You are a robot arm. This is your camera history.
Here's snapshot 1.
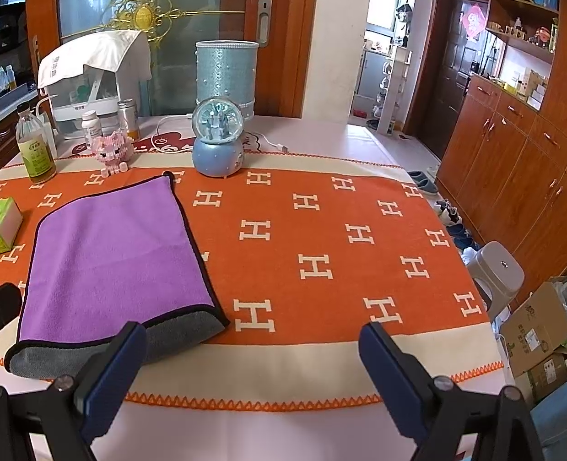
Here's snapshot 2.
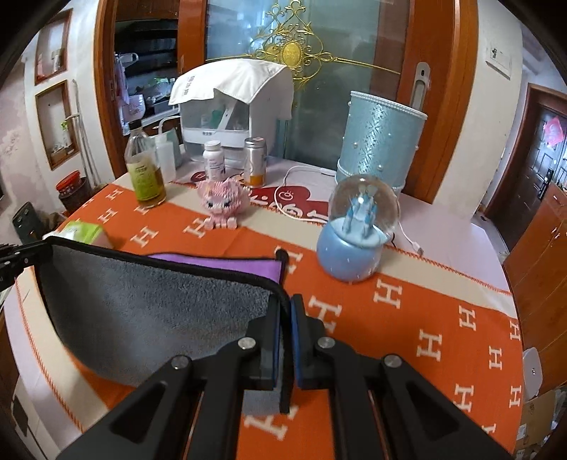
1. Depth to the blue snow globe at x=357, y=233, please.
27.6 cm
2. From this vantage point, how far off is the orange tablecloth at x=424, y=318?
27.0 cm
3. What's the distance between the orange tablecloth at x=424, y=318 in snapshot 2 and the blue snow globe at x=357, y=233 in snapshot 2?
17.5 cm
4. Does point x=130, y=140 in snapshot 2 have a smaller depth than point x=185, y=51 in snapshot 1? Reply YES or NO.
YES
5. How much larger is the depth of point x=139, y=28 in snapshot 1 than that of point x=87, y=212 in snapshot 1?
17.9 cm
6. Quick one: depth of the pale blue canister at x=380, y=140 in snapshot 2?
27.8 cm
